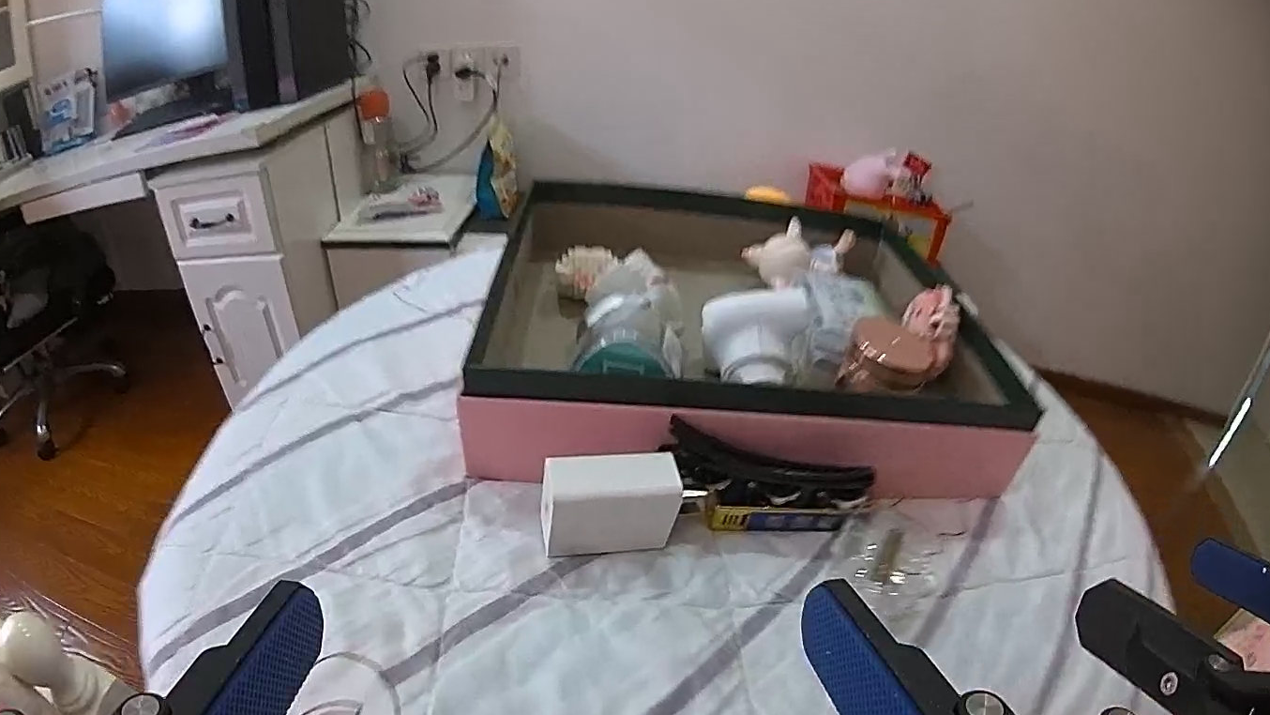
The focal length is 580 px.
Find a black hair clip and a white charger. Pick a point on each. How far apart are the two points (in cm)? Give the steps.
Black hair clip: pixel (769, 463), depth ≈ 22.5 cm
White charger: pixel (612, 505), depth ≈ 20.9 cm
Gap in the image plane ≈ 6.8 cm
Depth gap = 22.5 − 20.9 = 1.6 cm
Straight-line distance = √(gap in the image plane² + depth gap²) = √(6.8² + 1.6²) = 7.0 cm
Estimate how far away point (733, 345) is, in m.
0.275
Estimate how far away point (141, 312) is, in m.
1.749
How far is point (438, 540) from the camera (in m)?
0.227
